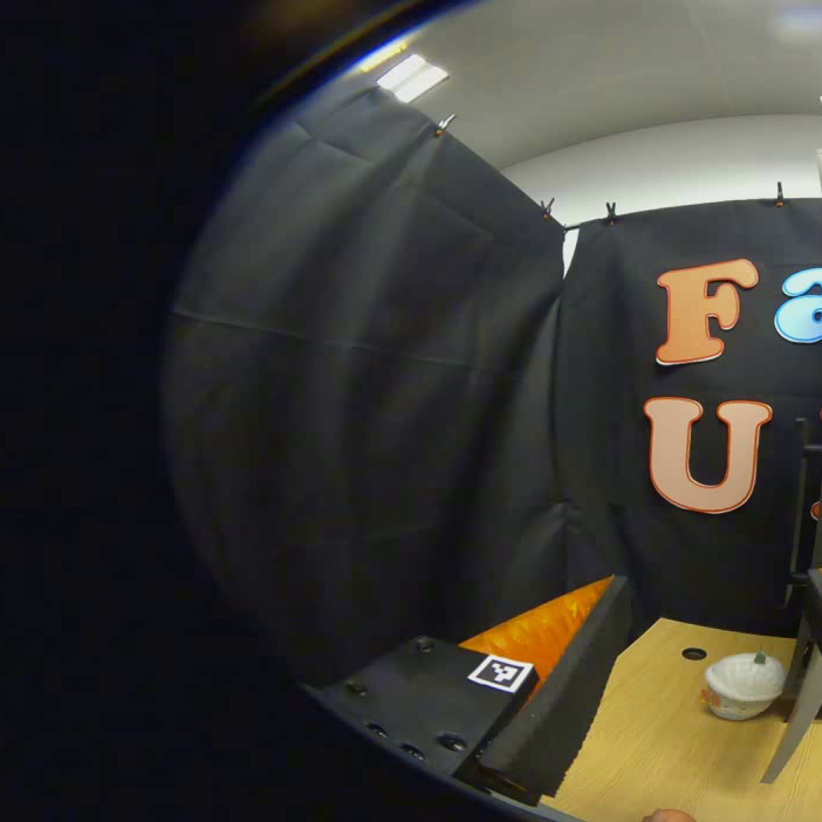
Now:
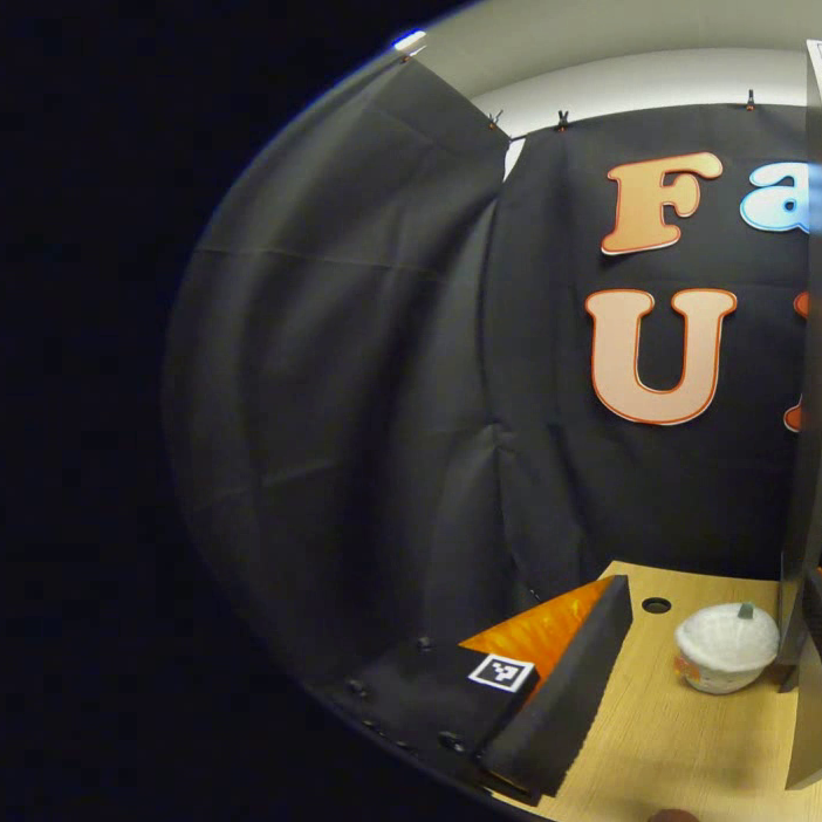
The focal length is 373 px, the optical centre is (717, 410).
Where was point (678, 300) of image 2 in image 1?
[722, 410]
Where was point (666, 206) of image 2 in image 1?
[710, 318]
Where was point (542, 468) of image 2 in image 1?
[604, 540]
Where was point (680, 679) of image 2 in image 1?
[704, 707]
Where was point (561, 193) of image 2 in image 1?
[617, 293]
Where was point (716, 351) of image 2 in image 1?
[753, 455]
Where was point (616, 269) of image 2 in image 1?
[669, 378]
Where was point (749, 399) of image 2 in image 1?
[782, 496]
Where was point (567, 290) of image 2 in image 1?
[626, 390]
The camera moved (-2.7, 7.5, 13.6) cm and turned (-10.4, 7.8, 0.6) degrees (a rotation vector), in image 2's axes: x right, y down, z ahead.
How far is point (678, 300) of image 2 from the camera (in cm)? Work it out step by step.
Match in image 1: (722, 410)
Lens distortion: too large to triangulate
Depth by eye ≈ 63.7 cm
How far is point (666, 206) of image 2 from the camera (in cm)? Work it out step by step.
Match in image 1: (710, 318)
Lens distortion: too large to triangulate
Depth by eye ≈ 64.4 cm
